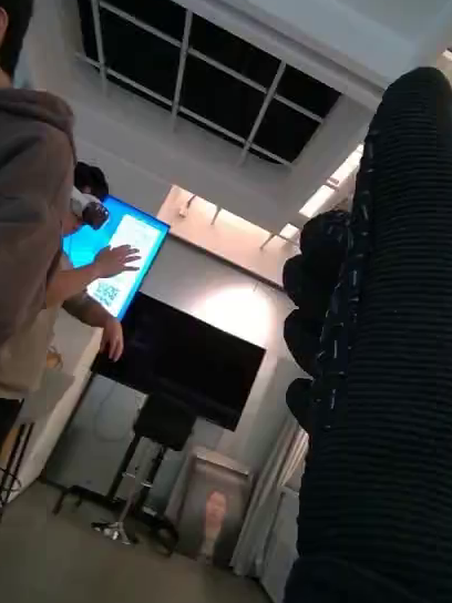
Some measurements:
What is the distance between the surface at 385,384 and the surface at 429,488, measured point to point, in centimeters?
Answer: It comes to 1.5 centimeters.
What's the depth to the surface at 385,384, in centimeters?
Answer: 6.6 centimeters or so.
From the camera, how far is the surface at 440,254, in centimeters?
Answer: About 7.1 centimeters.
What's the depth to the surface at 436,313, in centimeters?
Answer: 6.8 centimeters, roughly.
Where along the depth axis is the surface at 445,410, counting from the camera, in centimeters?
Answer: The depth is 6.3 centimeters.
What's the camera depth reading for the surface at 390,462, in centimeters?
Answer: The surface at 390,462 sits about 6.3 centimeters away.
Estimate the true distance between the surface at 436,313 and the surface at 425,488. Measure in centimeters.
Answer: The distance is about 2.5 centimeters.
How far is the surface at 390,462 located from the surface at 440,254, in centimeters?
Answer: It's about 3.3 centimeters.
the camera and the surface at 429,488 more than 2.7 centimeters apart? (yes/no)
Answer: Yes
